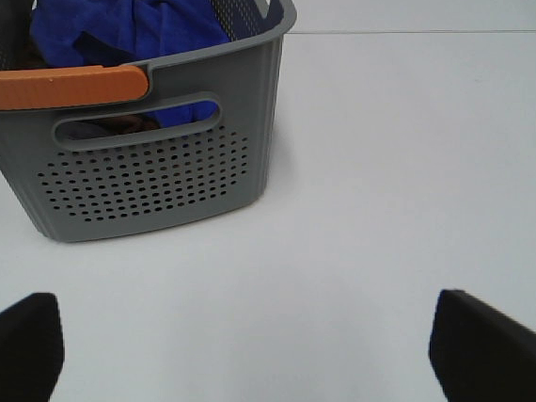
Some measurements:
Please provide the x, y, z coordinates, in centimetres, of the orange handle in a frame centered at the closed fingertips of the gripper and aligned with the camera (x forward, y left, z up).

(17.4, 10.2, 10.5)

